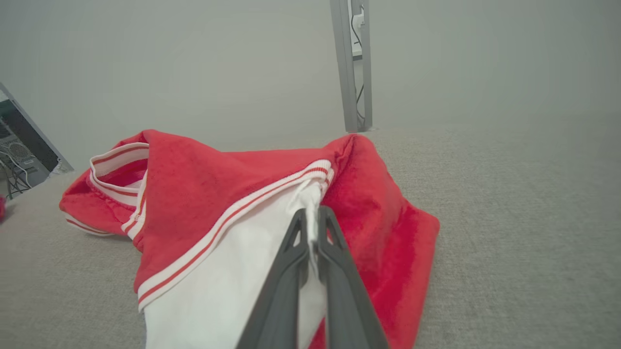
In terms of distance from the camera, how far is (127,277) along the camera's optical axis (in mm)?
178

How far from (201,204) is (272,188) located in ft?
0.21

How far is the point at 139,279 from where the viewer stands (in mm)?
159

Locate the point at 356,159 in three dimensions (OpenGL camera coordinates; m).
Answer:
(0.027, 0.020, -0.138)

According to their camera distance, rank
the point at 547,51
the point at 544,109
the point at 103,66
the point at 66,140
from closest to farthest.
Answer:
1. the point at 547,51
2. the point at 544,109
3. the point at 103,66
4. the point at 66,140

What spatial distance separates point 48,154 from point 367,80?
1.54 m

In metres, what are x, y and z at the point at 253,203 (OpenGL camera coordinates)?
(-0.031, -0.005, -0.131)

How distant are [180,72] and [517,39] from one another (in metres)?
0.72

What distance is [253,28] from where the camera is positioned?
1.635 feet

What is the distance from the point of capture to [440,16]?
1.457 feet

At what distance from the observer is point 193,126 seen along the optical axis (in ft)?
2.13

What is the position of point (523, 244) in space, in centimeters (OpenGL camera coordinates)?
(13.0, -3.1, -14.1)

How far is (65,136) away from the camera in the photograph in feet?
2.34

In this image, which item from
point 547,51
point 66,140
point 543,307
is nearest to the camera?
point 543,307

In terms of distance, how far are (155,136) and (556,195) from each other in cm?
31.3

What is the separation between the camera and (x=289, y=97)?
577 mm

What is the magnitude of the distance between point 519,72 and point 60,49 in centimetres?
105.4

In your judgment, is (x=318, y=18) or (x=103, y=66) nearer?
(x=318, y=18)

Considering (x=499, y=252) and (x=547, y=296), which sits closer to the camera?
(x=547, y=296)

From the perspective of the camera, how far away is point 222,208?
0.15 metres

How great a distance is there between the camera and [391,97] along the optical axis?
0.55 m

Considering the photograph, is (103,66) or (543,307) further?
(103,66)

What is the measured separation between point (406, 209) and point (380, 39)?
0.48 meters
